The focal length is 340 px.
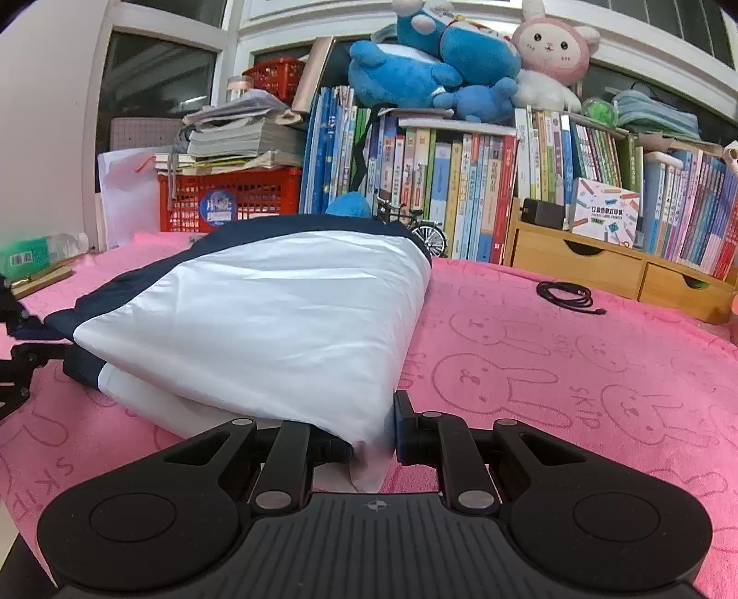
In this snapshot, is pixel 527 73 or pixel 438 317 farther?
pixel 527 73

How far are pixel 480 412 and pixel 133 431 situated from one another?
20.7cm

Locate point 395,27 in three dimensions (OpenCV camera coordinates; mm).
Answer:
(35, -564, 490)

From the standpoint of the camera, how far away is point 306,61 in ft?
1.687

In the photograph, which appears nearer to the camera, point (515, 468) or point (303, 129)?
point (515, 468)

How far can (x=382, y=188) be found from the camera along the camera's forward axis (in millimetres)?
562

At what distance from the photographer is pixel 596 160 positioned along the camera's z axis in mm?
468

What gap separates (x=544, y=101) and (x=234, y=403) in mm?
651

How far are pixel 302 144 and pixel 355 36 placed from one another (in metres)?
0.340

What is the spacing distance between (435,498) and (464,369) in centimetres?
19.8

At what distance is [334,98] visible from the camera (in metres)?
0.494

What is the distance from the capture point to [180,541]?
0.041 metres

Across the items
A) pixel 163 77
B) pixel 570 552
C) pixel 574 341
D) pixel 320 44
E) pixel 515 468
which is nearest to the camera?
pixel 570 552

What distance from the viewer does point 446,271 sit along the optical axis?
1.601 ft

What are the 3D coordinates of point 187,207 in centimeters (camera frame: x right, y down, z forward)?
(-39.9, -23.6, 62.5)

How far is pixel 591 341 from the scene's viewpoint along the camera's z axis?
1.033 feet

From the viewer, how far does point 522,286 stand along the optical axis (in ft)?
1.518

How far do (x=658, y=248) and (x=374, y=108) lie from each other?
54.3 centimetres

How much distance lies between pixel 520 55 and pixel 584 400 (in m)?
0.616

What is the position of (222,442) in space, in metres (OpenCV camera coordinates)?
(-0.040, 0.032, 0.079)

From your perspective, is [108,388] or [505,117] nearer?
[108,388]

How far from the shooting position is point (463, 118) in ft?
1.632

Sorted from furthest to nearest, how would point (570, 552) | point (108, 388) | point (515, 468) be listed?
point (108, 388) → point (515, 468) → point (570, 552)
